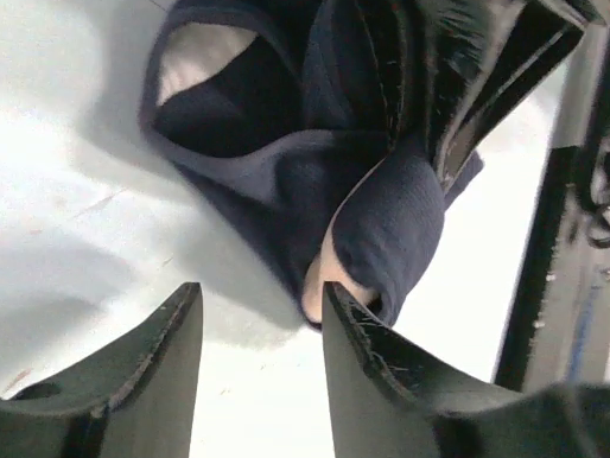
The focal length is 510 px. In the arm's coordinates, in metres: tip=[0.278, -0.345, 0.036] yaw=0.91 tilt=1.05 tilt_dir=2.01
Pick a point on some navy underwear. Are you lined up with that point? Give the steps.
Navy underwear: at (306, 123)
Spot straight below the gripper: (206, 287)
Gap right in the image ~ 0.038 m
Gap up in the image ~ 0.059 m
Image right, in the arm's axes = (cos(yaw), sin(yaw)) = (cos(0.91), sin(0.91)) = (0.614, 0.790)
Image up, in the arm's axes = (-sin(yaw), cos(yaw)) = (-0.790, 0.614)
Move = gap right * image right + gap up * image up = 0.038 * (0.614, 0.790) + 0.059 * (-0.790, 0.614) = (-0.023, 0.066) m
Goal = tip + move = (0.278, -0.345) + (-0.023, 0.066) = (0.255, -0.279) m
Length of the move = sqrt((-0.023)**2 + 0.066**2) = 0.070 m
Lined up (within 0.02 m)? 0.070 >= 0.02, so no
